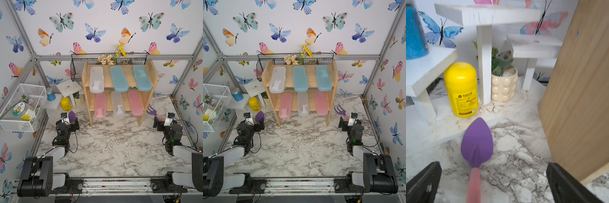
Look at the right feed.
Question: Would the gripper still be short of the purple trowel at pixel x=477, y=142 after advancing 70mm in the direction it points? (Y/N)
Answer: Y

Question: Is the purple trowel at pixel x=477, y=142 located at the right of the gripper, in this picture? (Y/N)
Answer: N

